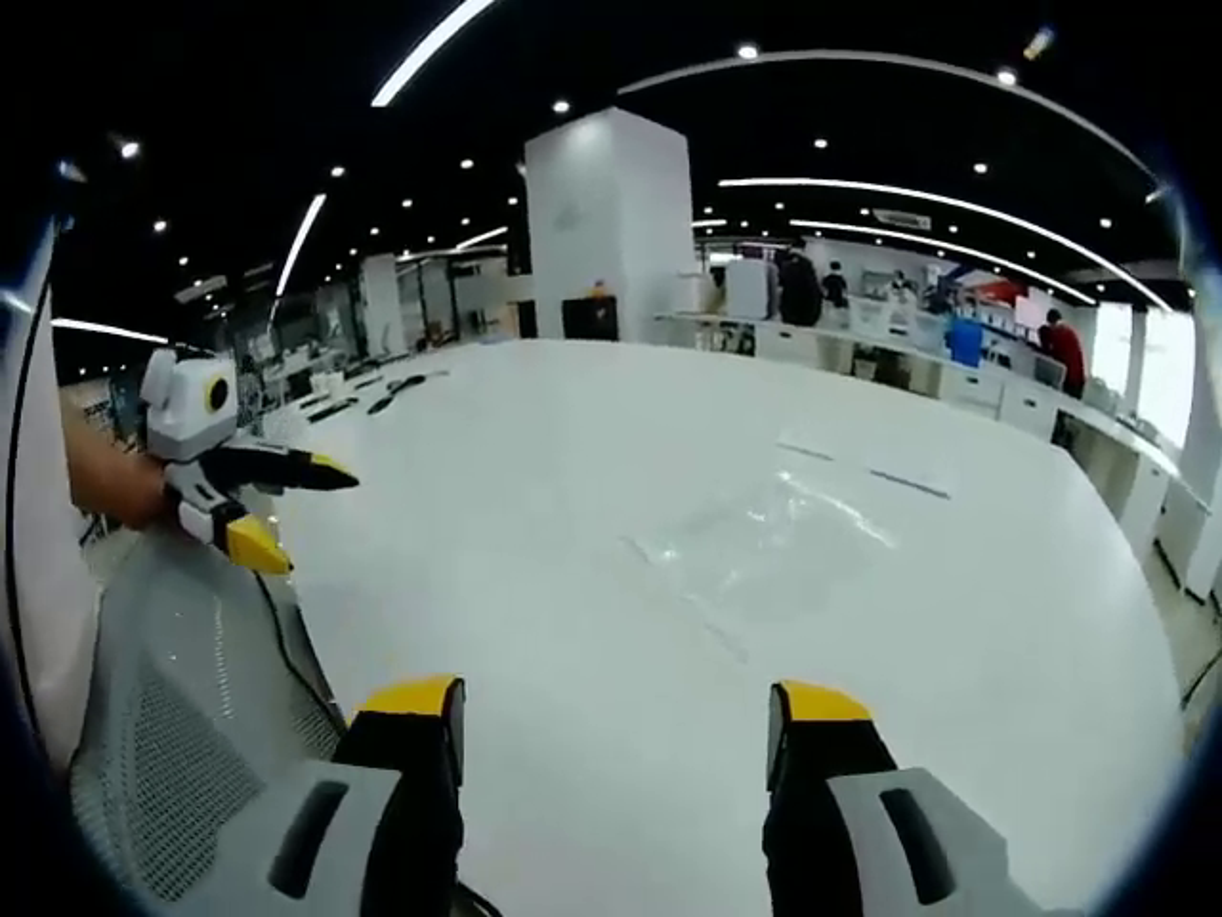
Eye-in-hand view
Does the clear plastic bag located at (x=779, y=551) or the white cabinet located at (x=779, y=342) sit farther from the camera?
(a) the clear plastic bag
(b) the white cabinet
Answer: (b)
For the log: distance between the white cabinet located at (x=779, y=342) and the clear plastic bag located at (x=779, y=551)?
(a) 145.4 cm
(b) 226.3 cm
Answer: (b)
